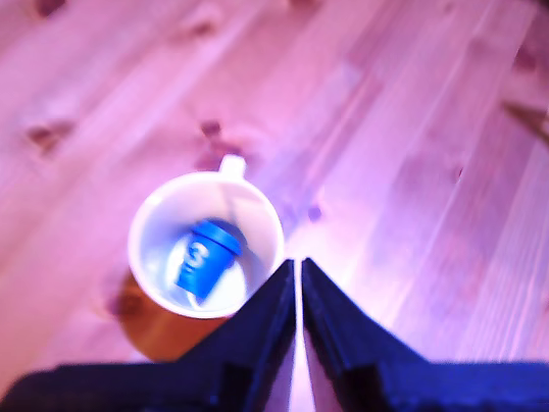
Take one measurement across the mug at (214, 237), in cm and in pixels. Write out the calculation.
Actual size ≈ 8.2 cm
Edge pixels: (140, 285), (270, 203)
Size in the image = √((270 − 140)² + (285 − 203)²) = 154 px
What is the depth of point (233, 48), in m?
0.422
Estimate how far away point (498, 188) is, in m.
0.391
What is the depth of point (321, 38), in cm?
44.1
